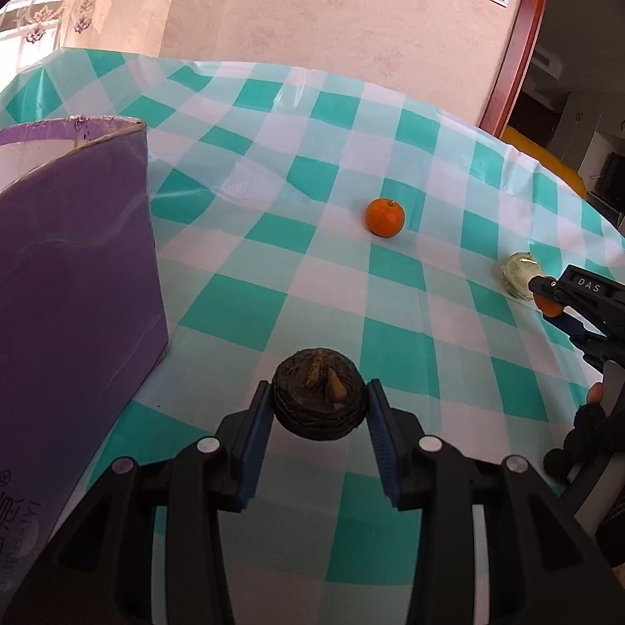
Operator: Let me check the distance from the checked counter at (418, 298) to the loose orange at (385, 218). Report lengths in centimetres. Roughly is fine.
Robot: 10
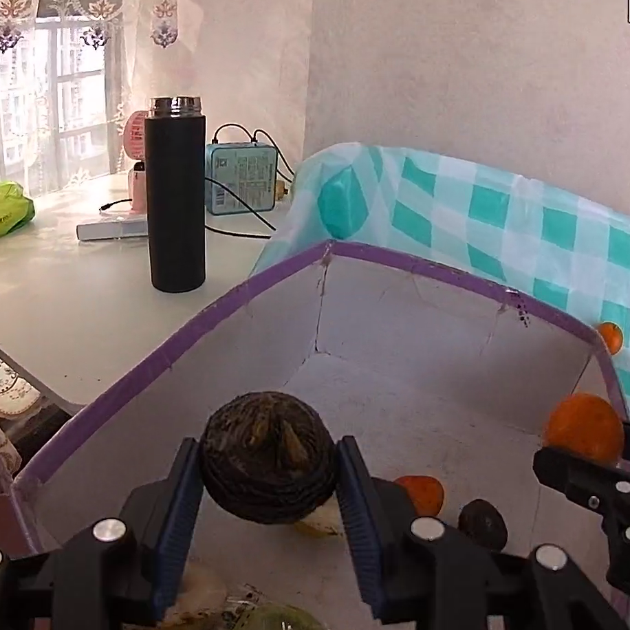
Operator: Let me check the distance from the black flask at (175, 196) to the green packet at (0, 210). Report lengths in centimetres. Roughly is fine.
Robot: 45
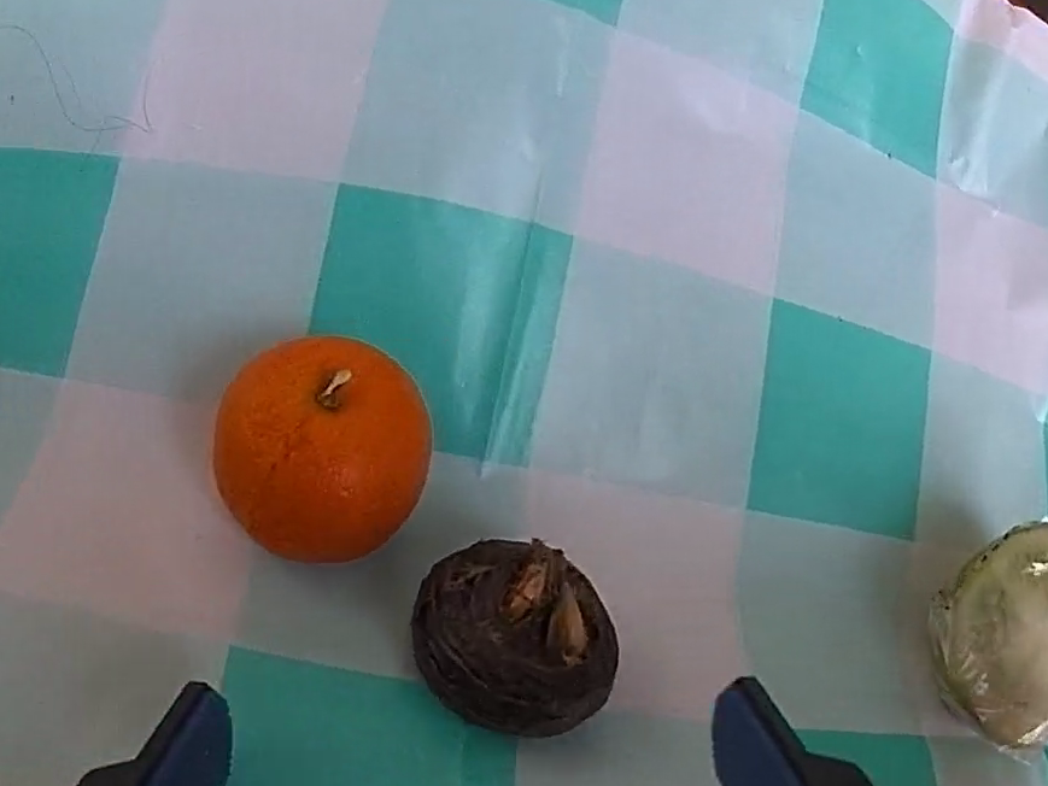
Operator: Let me check the distance from the dark brown round fruit at (513, 655) to the wrapped fruit at (1023, 629). Report lengths in centimetres. Roughly is fine.
Robot: 13
